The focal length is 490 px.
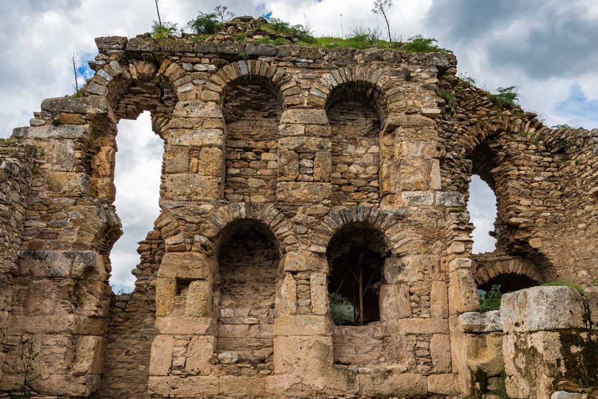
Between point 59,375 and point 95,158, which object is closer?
point 59,375

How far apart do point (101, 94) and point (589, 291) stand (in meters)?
9.22

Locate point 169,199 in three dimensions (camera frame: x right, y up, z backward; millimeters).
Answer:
(-2397, -12, -9395)

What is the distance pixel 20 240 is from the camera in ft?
30.1

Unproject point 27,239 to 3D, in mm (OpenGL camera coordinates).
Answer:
(-4912, -734, -9286)

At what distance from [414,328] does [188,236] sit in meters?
4.42

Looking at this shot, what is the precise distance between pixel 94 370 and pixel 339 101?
7.11 metres

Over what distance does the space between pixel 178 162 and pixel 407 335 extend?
5.36m

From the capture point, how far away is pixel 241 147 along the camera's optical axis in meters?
10.2

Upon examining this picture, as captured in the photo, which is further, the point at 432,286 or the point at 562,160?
the point at 562,160

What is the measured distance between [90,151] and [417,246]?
666cm

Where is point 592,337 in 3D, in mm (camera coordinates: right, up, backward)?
(3502, -1643, -5605)

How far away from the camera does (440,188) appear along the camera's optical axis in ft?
31.5

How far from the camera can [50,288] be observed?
8948 mm

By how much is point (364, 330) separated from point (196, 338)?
10.2 ft

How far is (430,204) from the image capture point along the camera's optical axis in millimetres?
9465

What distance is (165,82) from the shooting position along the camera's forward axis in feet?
34.4

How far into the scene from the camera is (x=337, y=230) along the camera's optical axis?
927 cm

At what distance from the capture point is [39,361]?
856 cm

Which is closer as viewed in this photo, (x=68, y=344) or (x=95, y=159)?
(x=68, y=344)

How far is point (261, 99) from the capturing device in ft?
35.2
